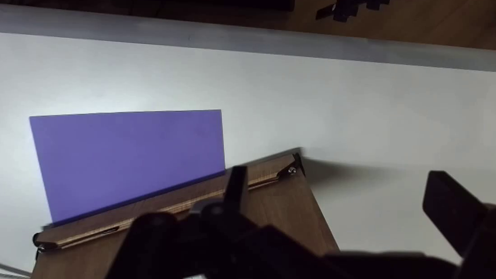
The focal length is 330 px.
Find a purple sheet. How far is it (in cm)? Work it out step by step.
Location: (117, 156)
Edges: (41, 170), (222, 130)
Span in pixels = √((222 − 41)² + (170 − 130)²) = 185 px
Physical span ≈ 26.2 cm
Depth = focal length × physical span ÷ span in pixels = 330 × 26.2 ÷ 185 = 46.7 cm
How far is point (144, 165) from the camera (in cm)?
49.6
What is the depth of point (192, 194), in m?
0.482
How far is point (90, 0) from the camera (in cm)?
106.6
